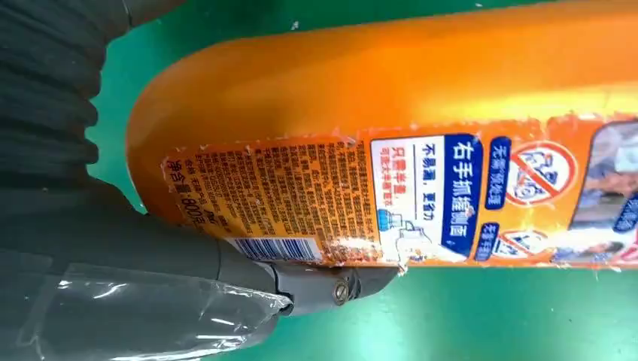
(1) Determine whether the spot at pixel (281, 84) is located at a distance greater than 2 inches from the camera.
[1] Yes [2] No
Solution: 1
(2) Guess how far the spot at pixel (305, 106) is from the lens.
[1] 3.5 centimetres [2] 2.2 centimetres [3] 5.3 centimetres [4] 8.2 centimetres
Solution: 4
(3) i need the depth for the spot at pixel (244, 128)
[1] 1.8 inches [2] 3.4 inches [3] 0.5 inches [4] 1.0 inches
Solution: 2
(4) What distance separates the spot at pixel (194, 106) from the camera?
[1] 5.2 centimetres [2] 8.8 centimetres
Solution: 2
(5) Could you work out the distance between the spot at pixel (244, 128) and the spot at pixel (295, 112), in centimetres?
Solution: 1.4 centimetres.
